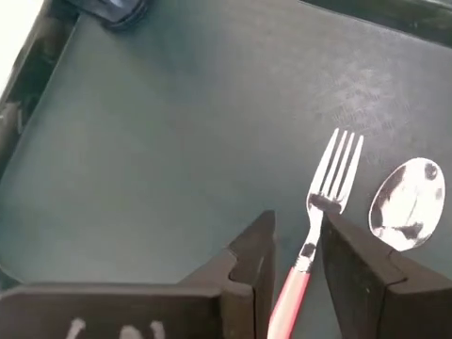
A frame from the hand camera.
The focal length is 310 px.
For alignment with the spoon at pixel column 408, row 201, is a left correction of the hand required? no
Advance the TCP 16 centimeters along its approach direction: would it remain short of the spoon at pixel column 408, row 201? no
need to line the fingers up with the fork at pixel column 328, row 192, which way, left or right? right
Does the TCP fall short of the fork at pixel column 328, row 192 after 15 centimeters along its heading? no
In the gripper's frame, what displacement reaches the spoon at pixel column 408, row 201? right: 8.4 centimeters / down: 3.6 centimeters / forward: 9.0 centimeters
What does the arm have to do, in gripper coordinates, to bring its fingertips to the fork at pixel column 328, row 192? right: 3.2 centimeters / down: 3.5 centimeters / forward: 10.3 centimeters
